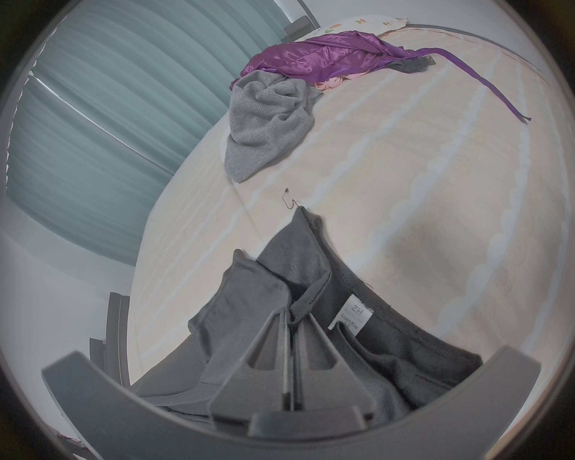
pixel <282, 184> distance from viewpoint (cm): 19.2
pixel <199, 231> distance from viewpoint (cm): 28.0
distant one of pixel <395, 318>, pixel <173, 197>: pixel <173, 197>
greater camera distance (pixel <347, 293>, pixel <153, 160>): pixel <153, 160>
